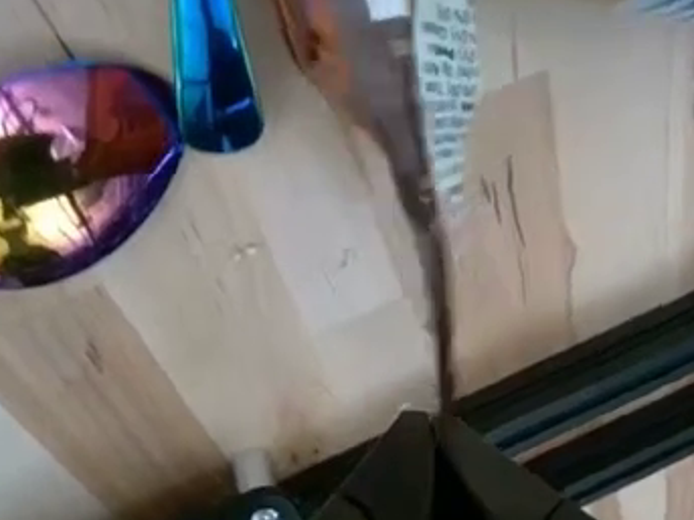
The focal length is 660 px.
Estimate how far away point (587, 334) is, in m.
0.248
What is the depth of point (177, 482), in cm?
22.5
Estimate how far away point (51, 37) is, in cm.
13.8
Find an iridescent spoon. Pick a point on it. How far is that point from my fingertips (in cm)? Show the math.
Where the fingertips would meet: at (434, 444), depth ≈ 10.9 cm
Iridescent spoon: at (219, 108), depth ≈ 15.0 cm
Ahead = object depth - fingertip depth = 15.0 - 10.9 = 4.1 cm
Right of the fingertips ≈ -4.5 cm
Down from the fingertips ≈ -6.9 cm
Straight-line distance = √(ahead² + right² + down²) = √(4.1² + (-4.5)² + (-6.9)²) = 9.2 cm
